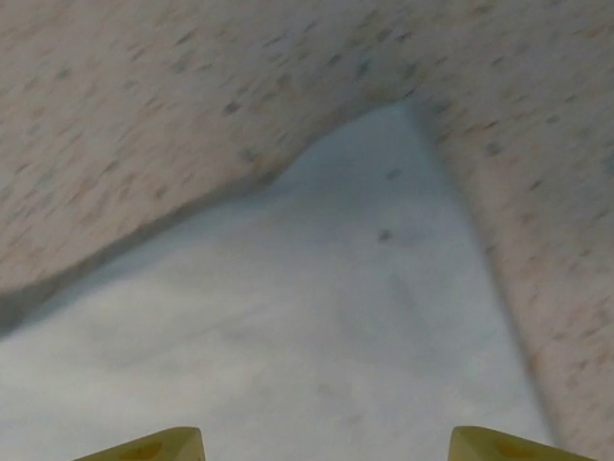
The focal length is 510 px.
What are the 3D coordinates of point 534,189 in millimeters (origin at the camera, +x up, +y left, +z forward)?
(11, -62, 137)

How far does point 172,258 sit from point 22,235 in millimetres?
54

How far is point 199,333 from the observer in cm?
15.3

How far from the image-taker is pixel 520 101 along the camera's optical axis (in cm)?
13.9

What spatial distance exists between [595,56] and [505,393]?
0.094 meters

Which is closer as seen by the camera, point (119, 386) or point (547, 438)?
point (547, 438)

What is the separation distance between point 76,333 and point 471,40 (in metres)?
0.149

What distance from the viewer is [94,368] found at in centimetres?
16.0

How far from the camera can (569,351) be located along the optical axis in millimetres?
132

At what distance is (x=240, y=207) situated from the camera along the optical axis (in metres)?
0.153

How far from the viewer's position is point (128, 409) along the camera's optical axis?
157 mm

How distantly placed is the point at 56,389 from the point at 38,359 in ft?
0.038

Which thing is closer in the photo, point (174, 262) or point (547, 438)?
point (547, 438)

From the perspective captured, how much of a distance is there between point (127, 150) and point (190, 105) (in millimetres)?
25

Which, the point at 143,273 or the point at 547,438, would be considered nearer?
the point at 547,438

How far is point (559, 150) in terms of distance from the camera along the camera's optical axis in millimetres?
136

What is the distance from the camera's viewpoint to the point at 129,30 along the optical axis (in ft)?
0.535

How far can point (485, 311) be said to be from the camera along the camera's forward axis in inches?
5.40

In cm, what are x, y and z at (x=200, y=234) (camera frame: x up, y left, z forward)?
(-0.1, 3.2, 15.5)

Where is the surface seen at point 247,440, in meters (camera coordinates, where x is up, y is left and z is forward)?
(-0.063, 0.018, 0.149)
